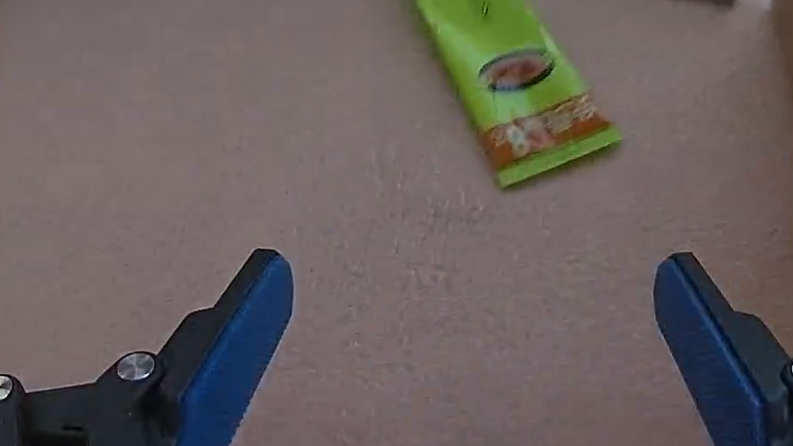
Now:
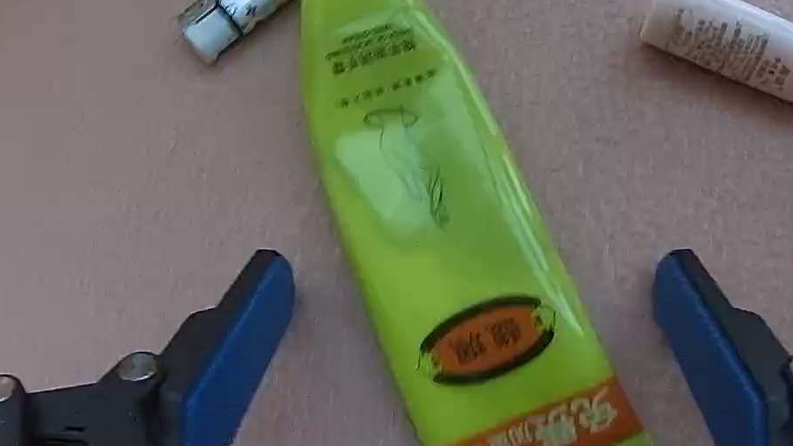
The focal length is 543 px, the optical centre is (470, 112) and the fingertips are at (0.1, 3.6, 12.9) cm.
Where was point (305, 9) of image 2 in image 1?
out of view
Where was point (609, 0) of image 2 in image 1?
out of view
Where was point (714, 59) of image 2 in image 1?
out of view
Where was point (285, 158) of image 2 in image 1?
[389, 11]
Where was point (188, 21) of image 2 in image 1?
out of view
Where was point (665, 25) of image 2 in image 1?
out of view
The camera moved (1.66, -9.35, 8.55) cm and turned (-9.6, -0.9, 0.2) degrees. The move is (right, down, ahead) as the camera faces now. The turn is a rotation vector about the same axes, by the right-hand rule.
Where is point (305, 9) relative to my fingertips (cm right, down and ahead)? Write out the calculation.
In image 1: out of view, so can't triangulate
Estimated depth ≈ 13.8 cm
Right of the camera ≈ -4.4 cm
Down from the camera ≈ -2.7 cm
From the fingertips = (right, down, depth) − fingertips = (-4.4, -2.7, 13.8) − (0.1, 3.6, 12.9) = (-4.5, -6.3, 0.9) cm
If I closed now, would that point be between the fingertips? no
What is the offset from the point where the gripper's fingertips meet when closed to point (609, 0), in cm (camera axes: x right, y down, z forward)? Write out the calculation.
In image 1: out of view, so can't triangulate
Estimated depth ≈ 15.6 cm
Right of the camera = (x − centre x) × depth ÷ focal length = (609 − 470) × 15.6 ÷ 543 = 4.0 cm
Down from the camera = (y − centre y) × depth ÷ focal length = (0 − 112) × 15.6 ÷ 543 = -3.2 cm
From the fingertips = (right, down, depth) − fingertips = (4.0, -3.2, 15.6) − (0.1, 3.6, 12.9) = (3.9, -6.8, 2.7) cm
If I closed now, would that point be between the fingertips? no
